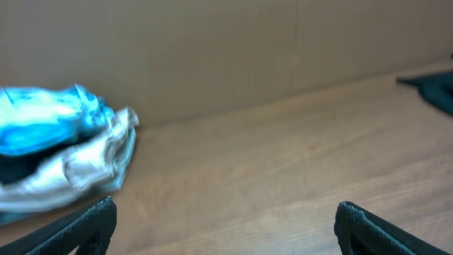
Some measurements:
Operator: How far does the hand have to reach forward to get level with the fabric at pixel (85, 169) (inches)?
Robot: 9.2
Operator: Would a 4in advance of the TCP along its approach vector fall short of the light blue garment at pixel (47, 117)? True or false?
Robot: True
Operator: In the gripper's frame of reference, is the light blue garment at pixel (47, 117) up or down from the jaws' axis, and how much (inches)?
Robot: down: 2.7
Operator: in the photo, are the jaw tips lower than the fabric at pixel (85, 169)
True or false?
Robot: True
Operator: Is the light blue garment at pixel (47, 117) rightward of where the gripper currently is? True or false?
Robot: False
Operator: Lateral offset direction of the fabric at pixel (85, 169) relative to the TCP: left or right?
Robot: left
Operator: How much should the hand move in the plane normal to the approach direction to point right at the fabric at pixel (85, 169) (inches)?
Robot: left: 9.1 and down: 6.0
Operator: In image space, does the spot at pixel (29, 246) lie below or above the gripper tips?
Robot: Below
